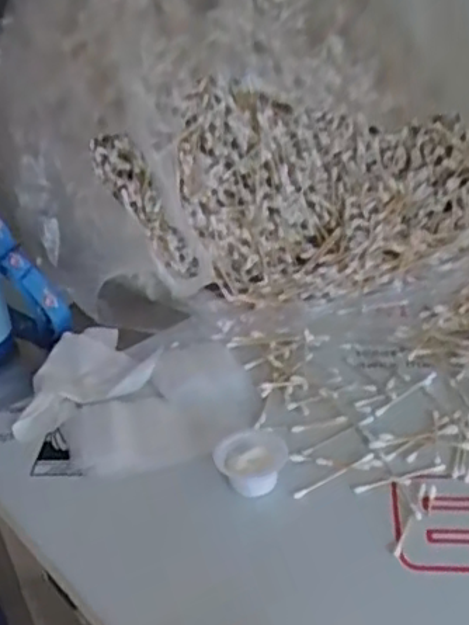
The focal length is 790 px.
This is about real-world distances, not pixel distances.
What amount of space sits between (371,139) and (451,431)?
1.217ft

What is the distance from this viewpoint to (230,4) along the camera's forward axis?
0.803m

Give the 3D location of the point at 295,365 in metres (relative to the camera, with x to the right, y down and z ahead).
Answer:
(0.054, 0.048, 0.700)

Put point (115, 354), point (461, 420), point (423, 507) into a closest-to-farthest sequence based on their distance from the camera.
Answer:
1. point (423, 507)
2. point (461, 420)
3. point (115, 354)

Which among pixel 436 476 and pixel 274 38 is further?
pixel 274 38

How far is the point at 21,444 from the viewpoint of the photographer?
0.644 m

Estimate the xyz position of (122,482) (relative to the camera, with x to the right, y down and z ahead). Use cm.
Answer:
(-8.6, 13.1, 59.8)

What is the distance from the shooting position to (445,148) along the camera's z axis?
0.860m

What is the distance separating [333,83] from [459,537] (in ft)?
1.569

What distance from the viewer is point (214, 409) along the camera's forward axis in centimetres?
65.8

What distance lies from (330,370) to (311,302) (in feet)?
0.368

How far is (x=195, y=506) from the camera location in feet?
1.899

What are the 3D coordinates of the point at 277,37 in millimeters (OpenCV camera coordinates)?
(41, -266, 804)

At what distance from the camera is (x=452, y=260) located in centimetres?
81.4

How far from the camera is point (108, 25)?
751 mm

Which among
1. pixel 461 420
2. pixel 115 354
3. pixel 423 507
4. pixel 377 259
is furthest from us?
pixel 377 259

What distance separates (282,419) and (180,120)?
1.001ft

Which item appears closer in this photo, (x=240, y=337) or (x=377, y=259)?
(x=240, y=337)

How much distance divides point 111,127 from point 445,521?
18.25 inches

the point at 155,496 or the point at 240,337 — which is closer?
the point at 155,496

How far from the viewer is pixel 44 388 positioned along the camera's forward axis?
67.7cm

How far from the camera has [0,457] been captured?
25.37 inches

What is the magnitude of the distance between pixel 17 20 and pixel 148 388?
0.388 meters
